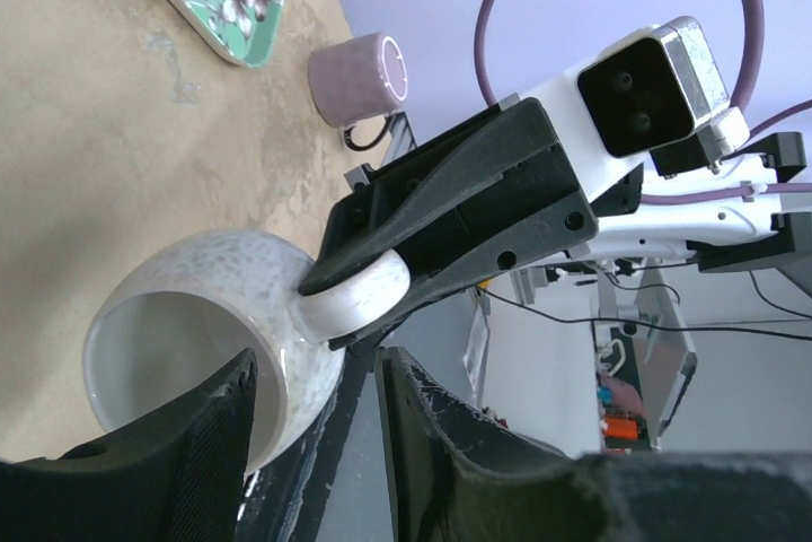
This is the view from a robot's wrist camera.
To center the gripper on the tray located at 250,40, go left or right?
left
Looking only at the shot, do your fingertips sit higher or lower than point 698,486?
higher
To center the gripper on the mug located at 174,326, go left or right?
left
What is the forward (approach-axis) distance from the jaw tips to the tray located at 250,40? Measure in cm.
37.5
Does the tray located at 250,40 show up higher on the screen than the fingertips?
yes
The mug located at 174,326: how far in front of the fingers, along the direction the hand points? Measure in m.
0.031
